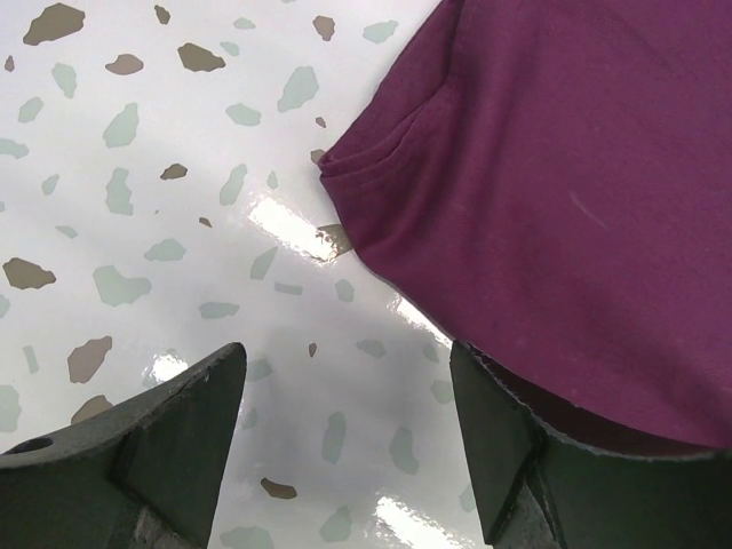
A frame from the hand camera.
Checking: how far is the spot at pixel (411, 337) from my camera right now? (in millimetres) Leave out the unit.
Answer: 172
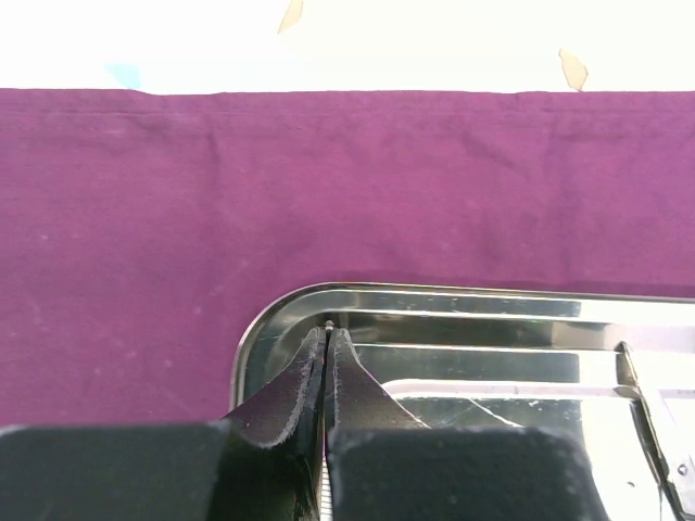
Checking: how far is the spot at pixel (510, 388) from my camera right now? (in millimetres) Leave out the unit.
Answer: 149
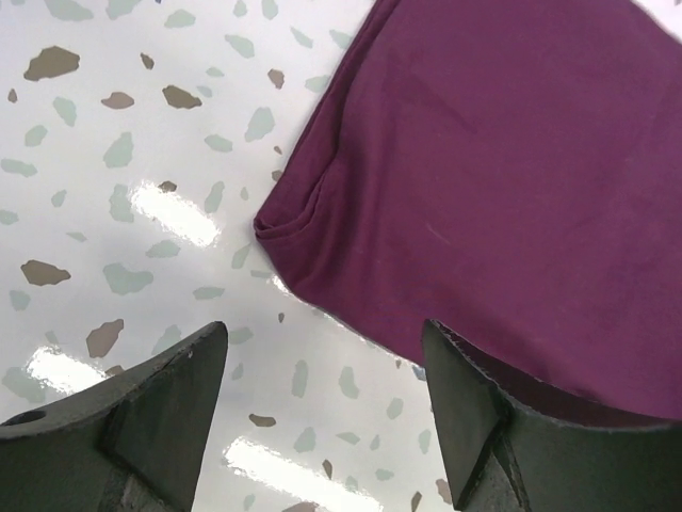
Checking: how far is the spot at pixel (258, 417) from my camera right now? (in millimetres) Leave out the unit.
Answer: 212
